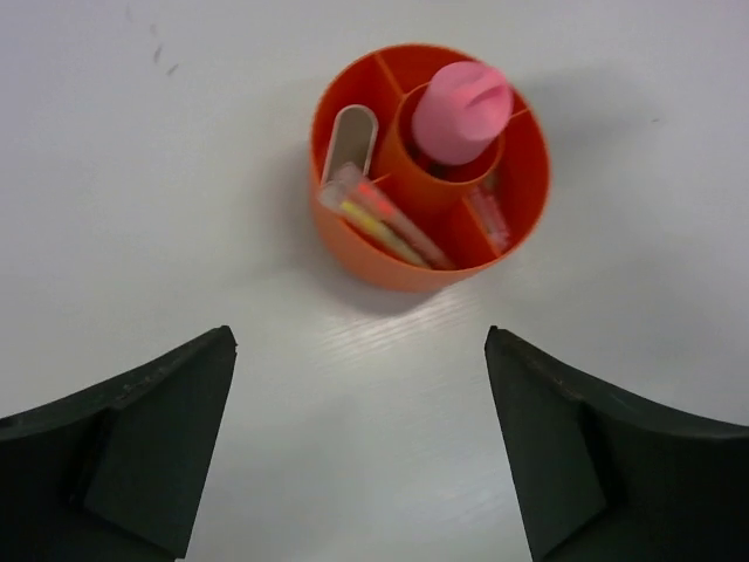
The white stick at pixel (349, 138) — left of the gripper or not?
yes
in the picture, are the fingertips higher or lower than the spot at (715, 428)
higher
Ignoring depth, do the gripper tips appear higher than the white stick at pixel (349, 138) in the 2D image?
no
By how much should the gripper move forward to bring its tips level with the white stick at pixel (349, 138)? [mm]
182
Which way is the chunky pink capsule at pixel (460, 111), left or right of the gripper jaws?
right
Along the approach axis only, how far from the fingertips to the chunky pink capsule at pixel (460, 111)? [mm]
125
